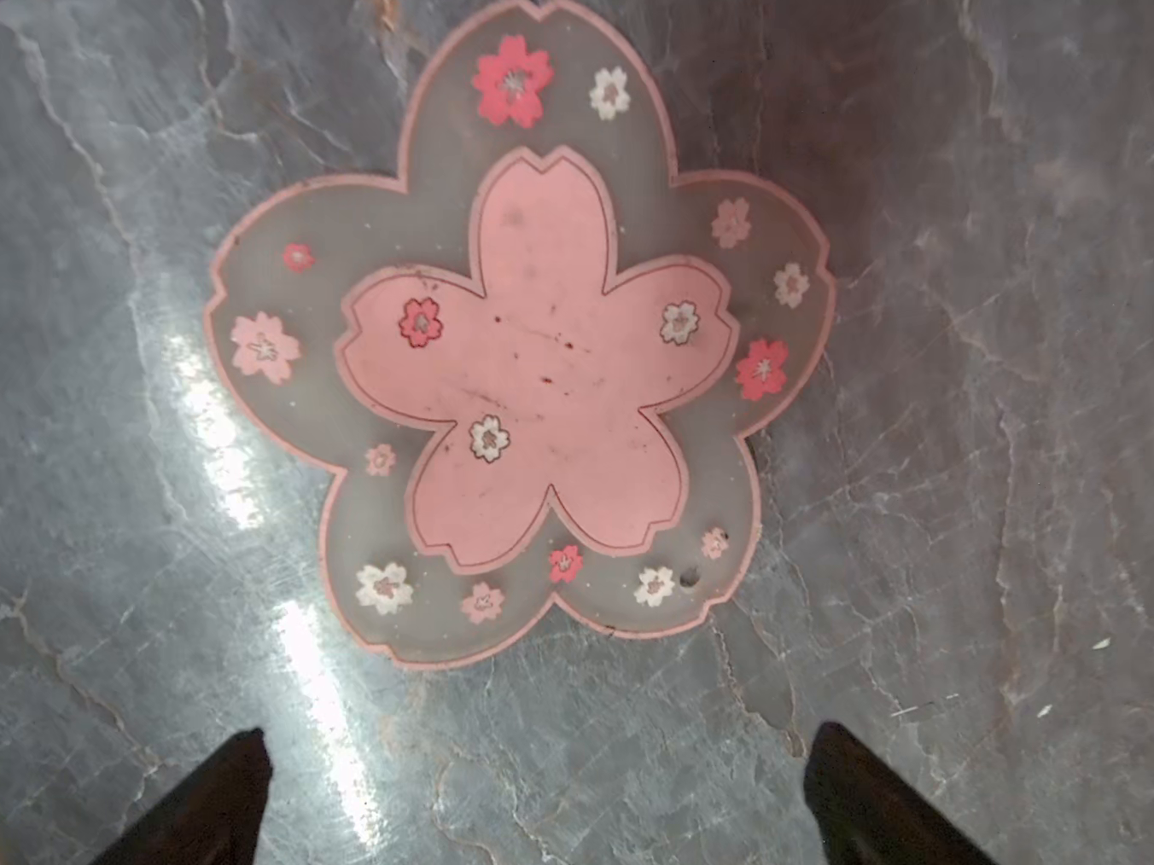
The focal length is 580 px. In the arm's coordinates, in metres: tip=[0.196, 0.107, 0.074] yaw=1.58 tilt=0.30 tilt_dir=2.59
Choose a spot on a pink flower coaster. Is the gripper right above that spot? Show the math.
Pink flower coaster: pixel (540, 319)
Spot straight below the gripper: (492, 576)
Error right in the picture ≈ 0.013 m
Error up in the picture ≈ 0.065 m
Picture right, in the arm's axes = (cos(yaw), sin(yaw)) = (cos(1.58), sin(1.58)) = (-0.009, 1.000)
Picture up, in the arm's axes = (-sin(yaw), cos(yaw)) = (-1.000, -0.009)
Move = error right × picture right + error up × picture up = 0.013 × (-0.009, 1.000) + 0.065 × (-1.000, -0.009) = (-0.065, 0.012) m
Target = tip + move = (0.196, 0.107) + (-0.065, 0.012) = (0.131, 0.119) m
Distance to move = √((-0.065)² + 0.012²) = 0.066 m
Lined up (within 0.02 m)? 0.066 ≥ 0.02, so no
